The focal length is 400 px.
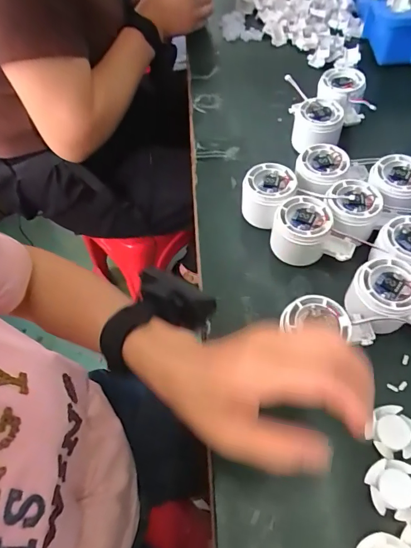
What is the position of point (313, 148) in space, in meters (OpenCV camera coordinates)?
(0.122, -0.141, 0.447)

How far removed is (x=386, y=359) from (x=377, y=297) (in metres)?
0.064

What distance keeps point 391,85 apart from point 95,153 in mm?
467

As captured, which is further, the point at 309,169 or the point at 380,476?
the point at 309,169

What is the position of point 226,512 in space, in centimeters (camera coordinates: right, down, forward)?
(1.6, 18.8, 31.2)

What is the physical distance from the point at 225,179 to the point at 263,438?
1.122ft

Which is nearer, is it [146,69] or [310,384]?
[310,384]

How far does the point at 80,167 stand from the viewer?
655mm

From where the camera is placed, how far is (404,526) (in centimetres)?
29.3

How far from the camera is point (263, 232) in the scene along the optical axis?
0.452m

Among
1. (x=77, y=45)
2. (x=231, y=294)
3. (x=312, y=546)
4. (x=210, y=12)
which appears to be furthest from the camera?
(x=210, y=12)

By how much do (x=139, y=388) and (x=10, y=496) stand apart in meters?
0.310

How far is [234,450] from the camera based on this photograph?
23.8cm

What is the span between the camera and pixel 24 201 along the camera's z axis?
733 millimetres

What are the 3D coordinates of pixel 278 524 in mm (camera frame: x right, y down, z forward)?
(56, 192, 304)

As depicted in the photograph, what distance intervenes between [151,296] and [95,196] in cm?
44.0

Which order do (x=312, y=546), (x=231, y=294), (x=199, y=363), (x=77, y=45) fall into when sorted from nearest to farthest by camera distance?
(x=199, y=363)
(x=312, y=546)
(x=231, y=294)
(x=77, y=45)

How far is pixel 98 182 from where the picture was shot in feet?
2.215

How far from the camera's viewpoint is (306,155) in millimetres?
448

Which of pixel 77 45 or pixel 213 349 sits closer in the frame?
pixel 213 349

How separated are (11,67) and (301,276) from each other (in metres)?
0.449

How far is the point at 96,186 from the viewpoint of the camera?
68.4cm

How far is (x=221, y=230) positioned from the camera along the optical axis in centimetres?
46.4
